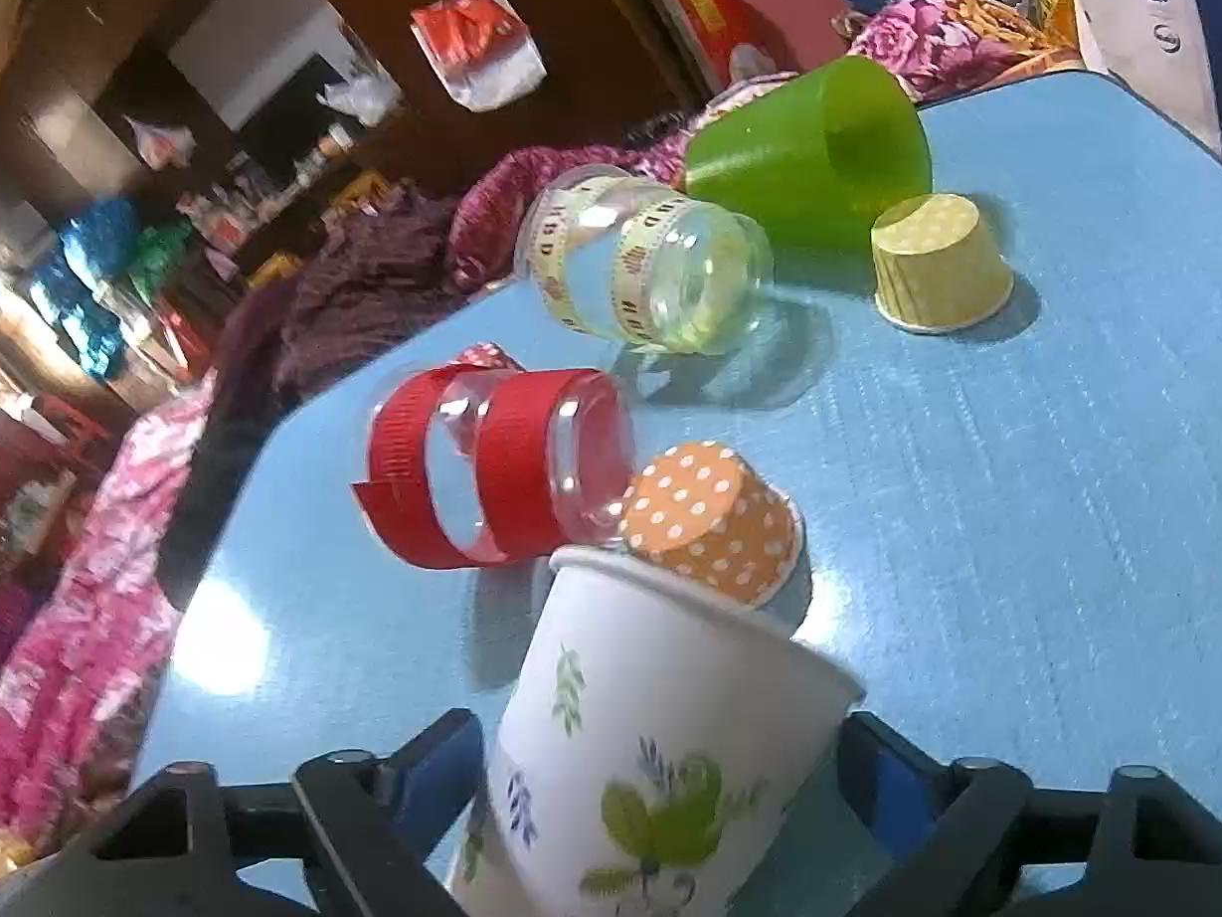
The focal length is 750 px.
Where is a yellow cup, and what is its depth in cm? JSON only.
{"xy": [939, 267], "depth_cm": 20.2}
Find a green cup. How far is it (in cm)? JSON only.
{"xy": [814, 152], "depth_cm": 21.8}
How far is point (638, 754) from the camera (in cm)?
10.3
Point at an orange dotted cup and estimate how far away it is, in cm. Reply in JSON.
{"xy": [715, 520], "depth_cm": 18.2}
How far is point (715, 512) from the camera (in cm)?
18.3
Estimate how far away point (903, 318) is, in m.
0.224
